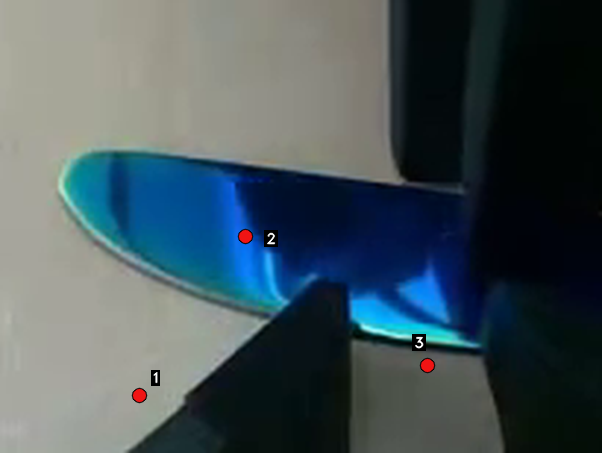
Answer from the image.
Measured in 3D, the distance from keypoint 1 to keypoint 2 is 2.4 centimetres.
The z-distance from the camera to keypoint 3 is 11.2 centimetres.
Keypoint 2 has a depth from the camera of 12.6 centimetres.
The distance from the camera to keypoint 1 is 11.6 centimetres.
